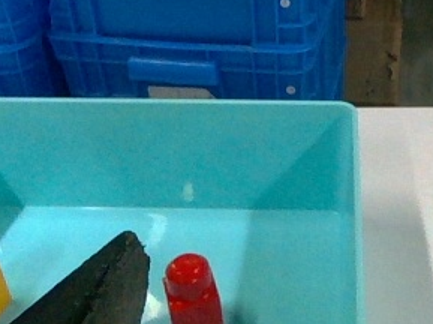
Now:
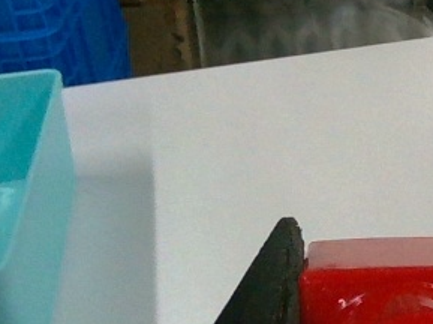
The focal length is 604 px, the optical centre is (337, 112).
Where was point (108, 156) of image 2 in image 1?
[372, 197]
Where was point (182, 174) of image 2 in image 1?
out of view
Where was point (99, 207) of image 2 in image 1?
[371, 258]
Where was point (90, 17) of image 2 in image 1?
[329, 32]
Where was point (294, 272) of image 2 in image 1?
on the gripper
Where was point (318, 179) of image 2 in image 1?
out of view
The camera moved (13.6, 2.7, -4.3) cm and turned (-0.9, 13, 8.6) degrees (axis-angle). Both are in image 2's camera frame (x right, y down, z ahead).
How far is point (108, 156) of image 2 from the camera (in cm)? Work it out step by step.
Match in image 1: (372, 197)
Lens distortion: small
With the camera's turn undone = (372, 197) rotated by (0.9, -13, -8.6) degrees = (246, 192)
Shift in x = 246 - 108 = 138 px
Pixels from centre = 246 - 337 = -91 px
Depth = (focal length · move right - pixels from centre · move ahead) / shift = (604 · 13.6 - (-91) · (-4.3)) / 138 = (8214.4 - 391.3) / 138 = 7823.1 / 138 = 56.7 cm
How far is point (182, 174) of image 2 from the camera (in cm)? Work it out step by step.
Match in image 1: out of view, so can't triangulate
Depth by eye ≈ 54.2 cm
